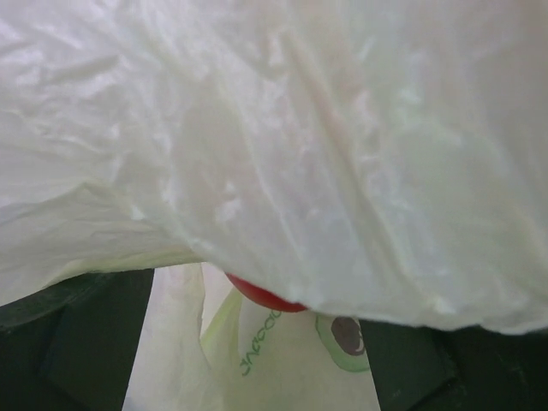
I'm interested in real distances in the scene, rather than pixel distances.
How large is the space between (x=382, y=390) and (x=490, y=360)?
60 millimetres

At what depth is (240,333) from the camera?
192 millimetres

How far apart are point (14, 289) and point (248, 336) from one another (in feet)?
0.416

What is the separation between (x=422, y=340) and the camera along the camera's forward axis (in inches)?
3.44

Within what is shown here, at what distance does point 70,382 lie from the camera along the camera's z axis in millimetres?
80

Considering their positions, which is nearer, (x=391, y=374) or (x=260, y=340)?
(x=391, y=374)

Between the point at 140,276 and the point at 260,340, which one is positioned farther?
the point at 260,340

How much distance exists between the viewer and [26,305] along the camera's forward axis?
8.0 cm

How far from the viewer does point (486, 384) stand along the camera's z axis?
6.5cm

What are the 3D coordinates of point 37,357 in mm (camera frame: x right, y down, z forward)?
(-44, 28, 67)

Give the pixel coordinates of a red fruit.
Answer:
(265, 296)

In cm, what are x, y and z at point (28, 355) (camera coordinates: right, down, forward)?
(-4.4, 2.7, 6.5)

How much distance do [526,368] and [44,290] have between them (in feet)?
0.326

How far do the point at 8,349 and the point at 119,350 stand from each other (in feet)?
0.177

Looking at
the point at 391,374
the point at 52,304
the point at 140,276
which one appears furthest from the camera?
the point at 140,276

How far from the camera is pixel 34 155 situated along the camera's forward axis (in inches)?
2.84

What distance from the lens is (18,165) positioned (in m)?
0.073

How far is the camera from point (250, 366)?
189 millimetres
